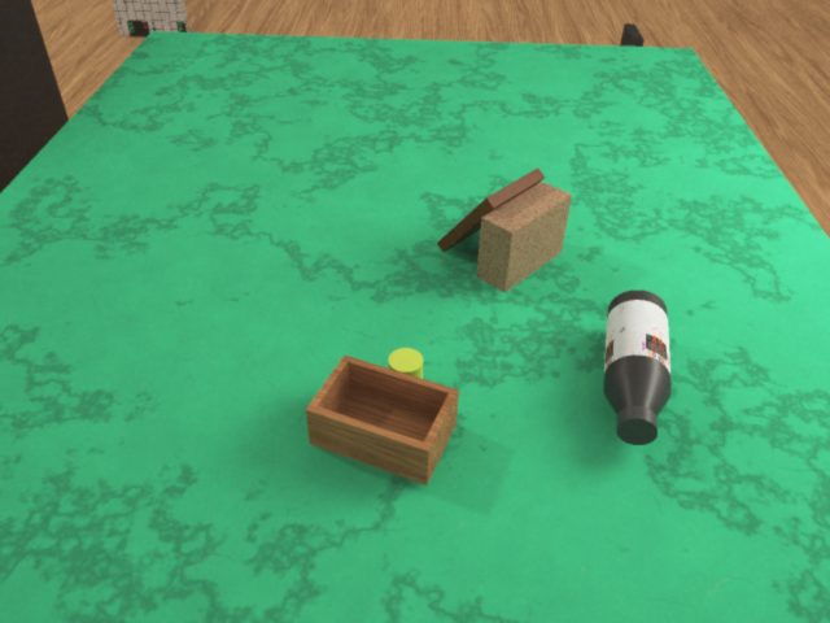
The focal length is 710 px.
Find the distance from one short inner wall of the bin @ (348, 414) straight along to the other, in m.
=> 0.086 meters.
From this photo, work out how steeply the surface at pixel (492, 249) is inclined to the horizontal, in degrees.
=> 90 deg.
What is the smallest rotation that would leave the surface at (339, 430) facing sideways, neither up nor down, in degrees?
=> 0 deg.
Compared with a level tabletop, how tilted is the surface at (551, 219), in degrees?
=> 90 deg.
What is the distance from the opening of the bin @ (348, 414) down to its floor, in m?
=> 0.034 meters.
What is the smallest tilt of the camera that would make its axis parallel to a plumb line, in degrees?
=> 50 deg.
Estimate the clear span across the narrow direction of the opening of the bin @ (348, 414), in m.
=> 0.052 meters.
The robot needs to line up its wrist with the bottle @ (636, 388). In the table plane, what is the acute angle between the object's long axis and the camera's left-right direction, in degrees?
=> 76 deg.
